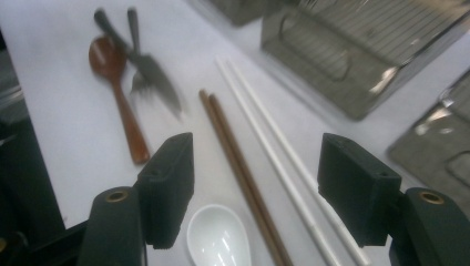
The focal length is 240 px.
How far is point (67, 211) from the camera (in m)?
0.201
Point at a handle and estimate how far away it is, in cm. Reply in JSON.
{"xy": [135, 142], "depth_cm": 22.7}
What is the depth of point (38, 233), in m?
0.218
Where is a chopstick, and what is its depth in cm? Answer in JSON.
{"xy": [279, 255], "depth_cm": 18.1}
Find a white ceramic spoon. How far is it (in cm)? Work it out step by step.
Location: (217, 237)
Edge pixels: (187, 234), (246, 234)
Size in the image = 246 − 187 = 59 px
True size ≈ 4.3 cm
Depth = focal length × true size ÷ size in the image = 240 × 4.3 ÷ 59 = 17.5 cm
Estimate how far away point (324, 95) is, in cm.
25.4
